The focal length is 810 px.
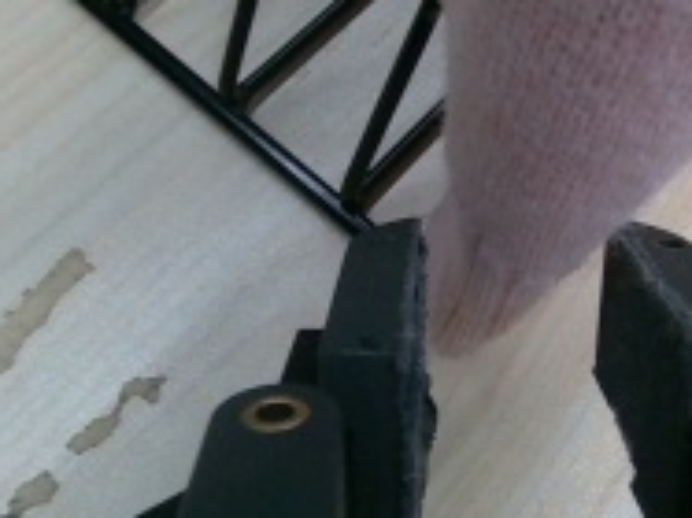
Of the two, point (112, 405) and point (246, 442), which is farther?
point (112, 405)

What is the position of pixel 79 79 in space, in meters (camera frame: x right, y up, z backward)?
(-0.052, 0.036, -0.166)

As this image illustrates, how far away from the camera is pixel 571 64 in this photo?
6.9cm

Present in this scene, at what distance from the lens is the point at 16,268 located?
0.508ft

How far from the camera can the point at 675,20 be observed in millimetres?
60

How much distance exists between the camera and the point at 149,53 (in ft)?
0.54

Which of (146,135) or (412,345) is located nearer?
(412,345)

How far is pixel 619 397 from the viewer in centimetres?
9.5

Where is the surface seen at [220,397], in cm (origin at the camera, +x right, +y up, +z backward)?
(-2.2, -2.5, -14.7)

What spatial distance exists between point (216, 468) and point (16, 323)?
0.328ft

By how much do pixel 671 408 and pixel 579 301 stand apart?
0.244 feet

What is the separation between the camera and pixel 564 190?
3.30 inches

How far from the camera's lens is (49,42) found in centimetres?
16.9

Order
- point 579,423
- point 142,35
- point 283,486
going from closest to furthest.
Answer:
point 283,486
point 579,423
point 142,35

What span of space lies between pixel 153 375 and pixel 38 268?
0.098 feet

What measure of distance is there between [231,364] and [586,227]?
0.275ft

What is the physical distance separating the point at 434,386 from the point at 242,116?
0.06 meters

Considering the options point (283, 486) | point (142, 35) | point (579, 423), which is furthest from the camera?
point (142, 35)

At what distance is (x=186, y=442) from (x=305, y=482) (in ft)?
0.29

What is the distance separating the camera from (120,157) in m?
0.16

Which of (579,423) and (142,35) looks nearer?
(579,423)

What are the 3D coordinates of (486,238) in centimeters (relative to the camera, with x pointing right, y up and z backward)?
(1.6, 0.2, -8.7)

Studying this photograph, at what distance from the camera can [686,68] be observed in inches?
2.50
